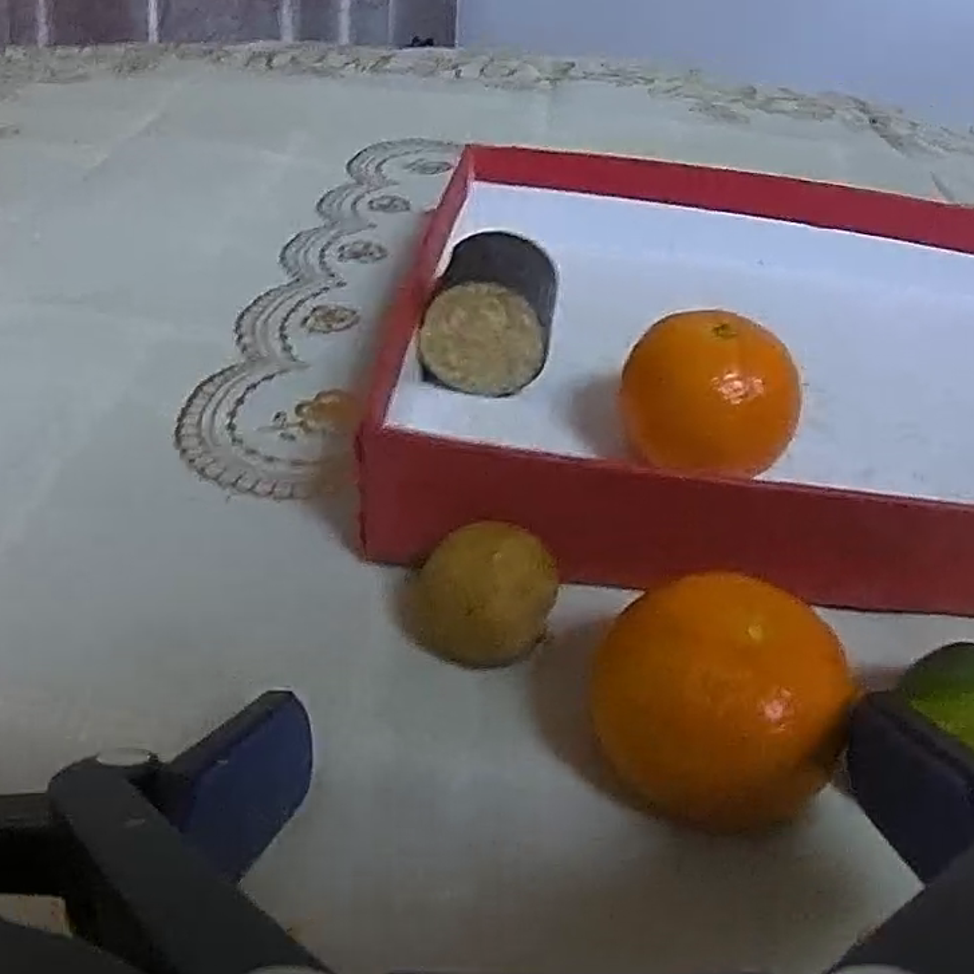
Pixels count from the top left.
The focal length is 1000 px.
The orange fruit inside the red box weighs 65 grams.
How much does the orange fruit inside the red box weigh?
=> It weighs 65 grams.
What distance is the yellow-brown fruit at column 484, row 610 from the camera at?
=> 7.0 inches
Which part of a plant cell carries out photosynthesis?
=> The chloroplast
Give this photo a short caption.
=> Robot gripper over fruit beside a red box
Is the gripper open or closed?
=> Open
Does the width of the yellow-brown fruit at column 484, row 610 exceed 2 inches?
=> no
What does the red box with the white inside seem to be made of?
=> It seems to be made of cardboard.
